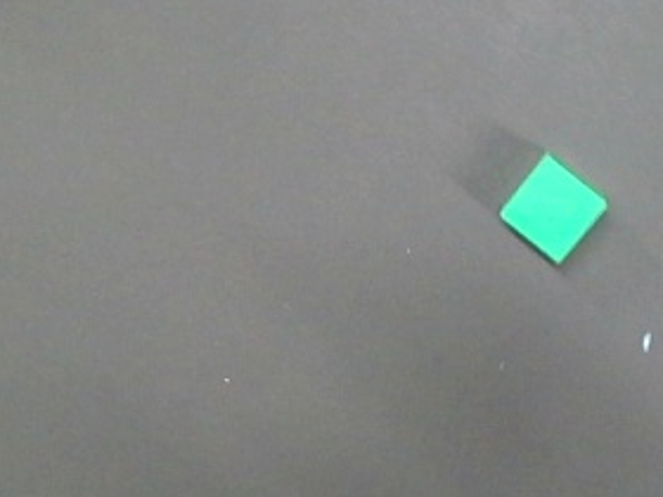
Q1. Give your best guess for how wide the green cube at (552, 207) is.
A1. To grasp the green cube at (552, 207), the gripper must open about 39mm.

